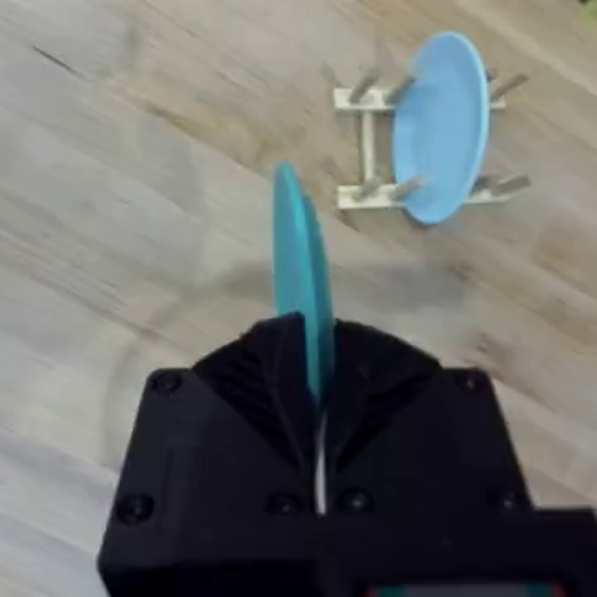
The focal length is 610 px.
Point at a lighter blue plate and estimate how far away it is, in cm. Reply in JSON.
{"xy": [443, 106], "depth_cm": 36.5}
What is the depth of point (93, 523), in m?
0.410
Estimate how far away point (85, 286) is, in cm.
40.6
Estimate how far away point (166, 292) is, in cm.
41.5
